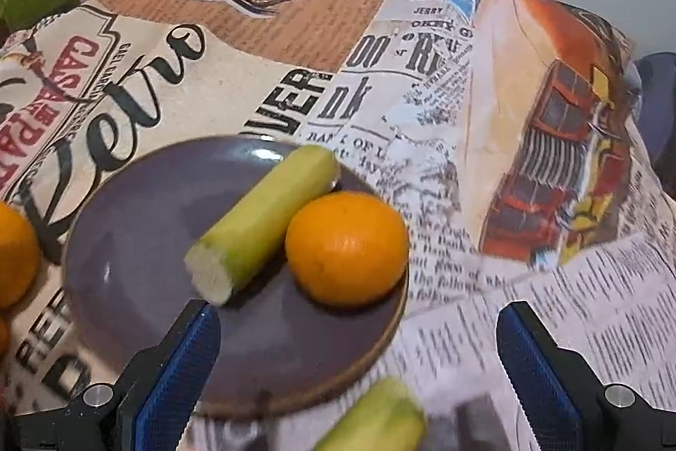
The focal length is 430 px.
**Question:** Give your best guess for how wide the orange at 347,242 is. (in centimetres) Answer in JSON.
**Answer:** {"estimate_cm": 6.0}

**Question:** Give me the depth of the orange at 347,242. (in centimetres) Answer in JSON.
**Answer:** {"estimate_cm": 19.9}

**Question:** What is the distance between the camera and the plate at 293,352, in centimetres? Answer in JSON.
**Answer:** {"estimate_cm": 19.8}

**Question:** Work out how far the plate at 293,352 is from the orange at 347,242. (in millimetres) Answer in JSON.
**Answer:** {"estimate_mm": 60}

